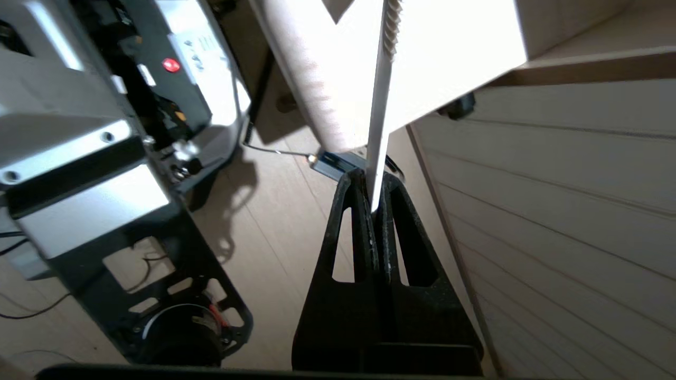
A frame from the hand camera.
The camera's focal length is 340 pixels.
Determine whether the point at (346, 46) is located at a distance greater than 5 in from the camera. yes
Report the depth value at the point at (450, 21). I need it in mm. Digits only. 273
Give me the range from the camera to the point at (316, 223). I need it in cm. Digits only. 106.1
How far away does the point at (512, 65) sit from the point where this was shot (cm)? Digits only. 28.9
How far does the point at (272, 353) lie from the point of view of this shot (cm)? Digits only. 111.8
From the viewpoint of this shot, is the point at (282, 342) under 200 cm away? yes
